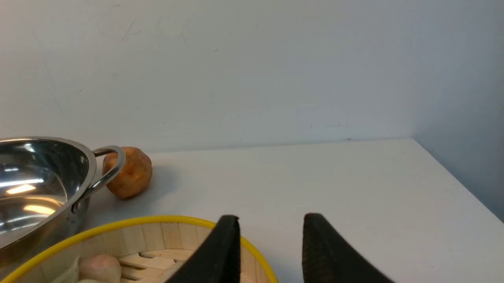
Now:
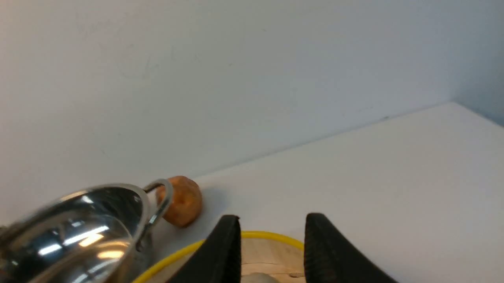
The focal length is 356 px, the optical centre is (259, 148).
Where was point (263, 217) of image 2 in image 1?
[209, 208]
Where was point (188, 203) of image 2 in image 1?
[136, 176]
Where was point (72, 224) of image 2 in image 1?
[4, 168]
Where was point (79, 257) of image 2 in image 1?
[1, 204]
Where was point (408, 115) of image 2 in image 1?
[367, 144]
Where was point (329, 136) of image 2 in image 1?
[291, 145]
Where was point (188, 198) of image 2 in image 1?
[137, 172]
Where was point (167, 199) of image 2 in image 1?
[116, 168]
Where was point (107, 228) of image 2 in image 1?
[42, 181]
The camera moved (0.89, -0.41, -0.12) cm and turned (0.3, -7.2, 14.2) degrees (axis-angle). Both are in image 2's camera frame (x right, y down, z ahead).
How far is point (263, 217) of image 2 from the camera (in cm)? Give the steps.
In image 1: (209, 208)
Lens distortion: small
Without the rotation = (209, 208) rotated by (-0.3, 7.2, -14.2) degrees = (270, 214)
Parallax in x = 270 − 263 = 7 px, too small to triangulate
Depth by eye ≈ 44.6 cm
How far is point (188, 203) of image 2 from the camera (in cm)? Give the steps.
In image 1: (136, 176)
Lens distortion: small
Without the rotation = (136, 176) rotated by (-0.3, 7.2, -14.2) degrees = (194, 200)
Parallax in x = 194 − 188 = 6 px, too small to triangulate
Depth by eye ≈ 45.8 cm
